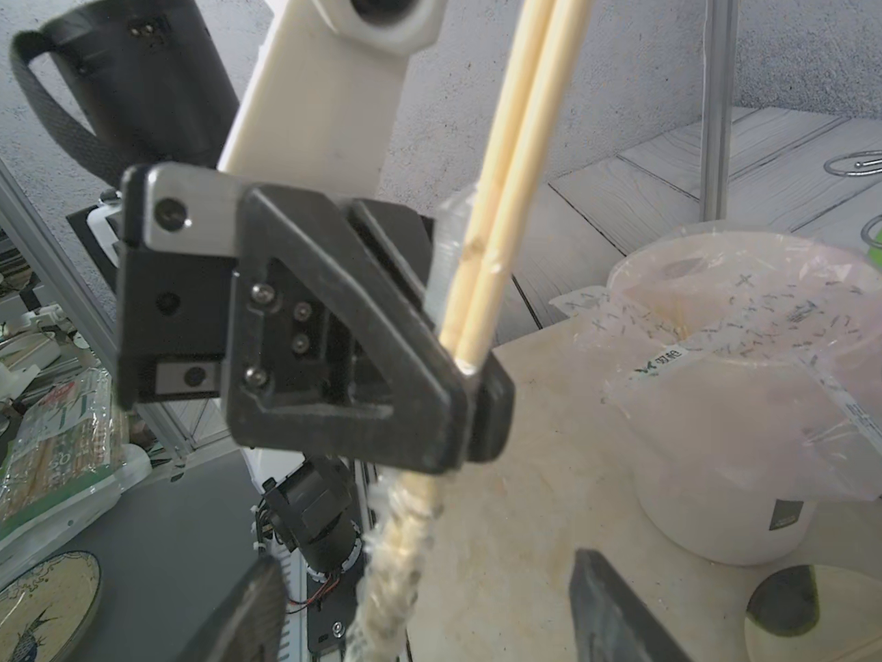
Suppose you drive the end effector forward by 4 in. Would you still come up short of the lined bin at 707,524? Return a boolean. true
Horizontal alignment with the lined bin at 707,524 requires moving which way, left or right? right
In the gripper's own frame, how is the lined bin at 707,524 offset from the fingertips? right 9.6 in, down 10.4 in, forward 8.8 in
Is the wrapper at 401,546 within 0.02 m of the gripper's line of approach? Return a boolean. true
